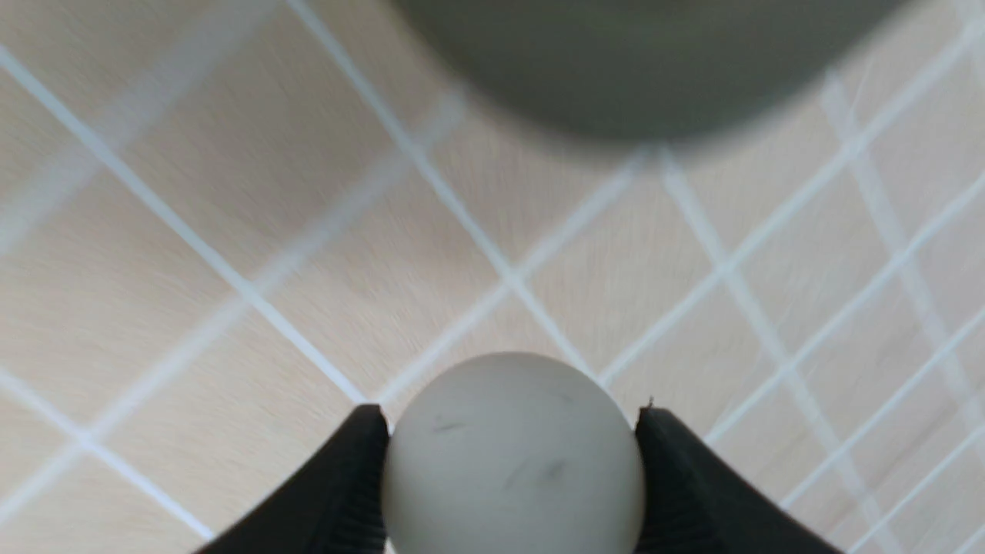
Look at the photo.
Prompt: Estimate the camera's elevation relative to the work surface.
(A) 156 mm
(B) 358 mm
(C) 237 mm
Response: A

